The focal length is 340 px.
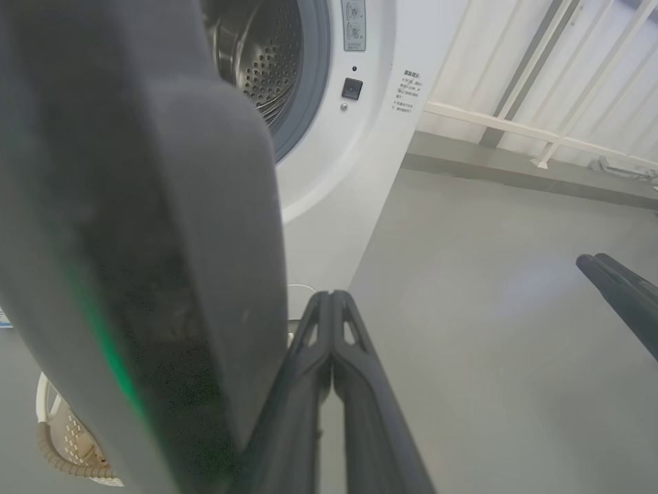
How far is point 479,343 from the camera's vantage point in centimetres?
77.4

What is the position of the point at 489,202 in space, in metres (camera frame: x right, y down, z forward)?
(0.655, -0.183, 1.360)

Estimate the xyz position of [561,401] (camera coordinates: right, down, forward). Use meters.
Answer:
(0.496, 0.329, 0.706)

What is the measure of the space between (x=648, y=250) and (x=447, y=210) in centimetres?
99.1

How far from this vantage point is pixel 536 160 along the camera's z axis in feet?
5.191

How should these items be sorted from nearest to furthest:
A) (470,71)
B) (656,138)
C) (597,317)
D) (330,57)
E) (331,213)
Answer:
(330,57) < (331,213) < (597,317) < (470,71) < (656,138)

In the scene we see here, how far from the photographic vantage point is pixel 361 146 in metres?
0.415

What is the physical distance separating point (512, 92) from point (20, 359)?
170.4 centimetres

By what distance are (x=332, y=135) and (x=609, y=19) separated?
5.020 ft

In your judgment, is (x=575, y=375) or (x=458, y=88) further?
(x=458, y=88)

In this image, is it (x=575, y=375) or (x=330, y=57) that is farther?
(x=575, y=375)

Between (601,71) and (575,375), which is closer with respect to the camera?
(575,375)

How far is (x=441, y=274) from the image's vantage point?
92.8 cm

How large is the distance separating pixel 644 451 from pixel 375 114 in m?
0.877

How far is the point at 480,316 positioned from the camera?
84.0 centimetres

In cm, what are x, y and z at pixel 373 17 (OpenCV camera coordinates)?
(4.3, -22.4, 32.1)

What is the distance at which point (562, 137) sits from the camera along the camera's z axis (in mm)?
1491

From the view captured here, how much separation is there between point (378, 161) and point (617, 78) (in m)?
1.656

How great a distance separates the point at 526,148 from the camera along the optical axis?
5.278 feet

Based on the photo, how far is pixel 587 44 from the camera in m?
1.256

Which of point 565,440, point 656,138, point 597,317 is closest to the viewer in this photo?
point 565,440

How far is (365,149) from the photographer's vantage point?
416mm

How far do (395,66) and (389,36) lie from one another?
0.032 metres
